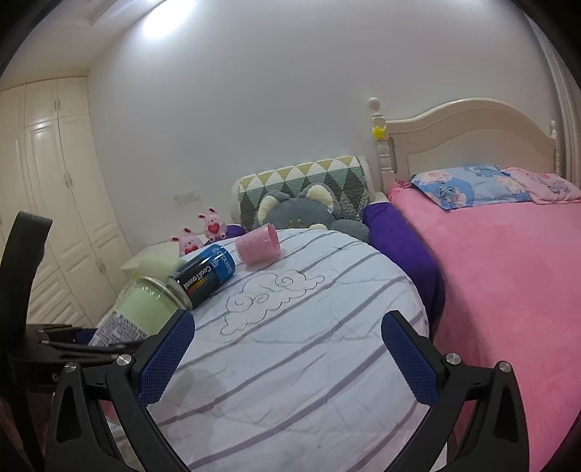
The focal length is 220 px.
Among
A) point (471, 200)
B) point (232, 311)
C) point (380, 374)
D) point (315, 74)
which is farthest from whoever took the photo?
point (315, 74)

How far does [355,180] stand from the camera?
1.003m

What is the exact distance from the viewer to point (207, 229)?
1.019 metres

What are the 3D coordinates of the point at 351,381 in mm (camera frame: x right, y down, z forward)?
(55, 113, 162)

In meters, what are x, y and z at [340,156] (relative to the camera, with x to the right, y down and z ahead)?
(0.296, -0.507, 1.134)

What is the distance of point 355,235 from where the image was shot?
2.746 ft

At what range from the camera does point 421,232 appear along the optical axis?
67.5 cm

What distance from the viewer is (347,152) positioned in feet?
3.664

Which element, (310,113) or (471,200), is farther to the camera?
(310,113)

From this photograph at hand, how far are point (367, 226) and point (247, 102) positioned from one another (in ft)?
3.108

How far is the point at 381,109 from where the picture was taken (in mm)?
956

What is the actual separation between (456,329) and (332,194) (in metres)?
0.767

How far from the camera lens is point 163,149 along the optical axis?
1.291 m

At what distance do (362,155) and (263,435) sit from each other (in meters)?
1.252

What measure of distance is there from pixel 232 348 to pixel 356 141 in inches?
46.38

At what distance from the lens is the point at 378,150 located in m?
1.046

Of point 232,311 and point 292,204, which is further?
point 292,204
